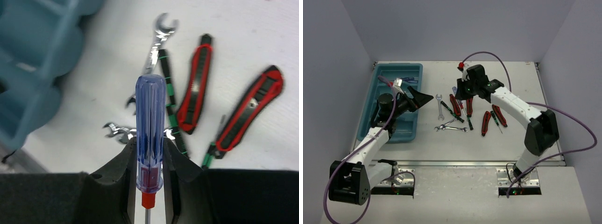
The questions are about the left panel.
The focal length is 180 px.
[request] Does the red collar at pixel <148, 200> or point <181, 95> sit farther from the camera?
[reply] point <181, 95>
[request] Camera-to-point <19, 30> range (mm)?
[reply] 401
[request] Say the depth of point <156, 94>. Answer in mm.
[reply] 123
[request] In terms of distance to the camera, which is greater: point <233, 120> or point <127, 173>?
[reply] point <233, 120>
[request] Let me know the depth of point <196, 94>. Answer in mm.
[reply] 289
